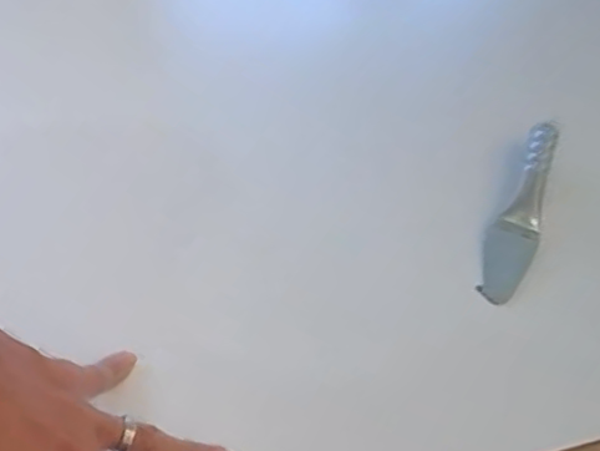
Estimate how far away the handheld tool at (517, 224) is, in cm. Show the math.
Edges: (557, 127), (488, 301)
Physical size across the view ≈ 14.7 cm
Apparent size = √((557 - 488)² + (301 - 127)²) = 187 px
Focal length ≈ 750 px
Distance = focal length · physical size / apparent size = 750 · 14.7 / 187 = 59.0 cm
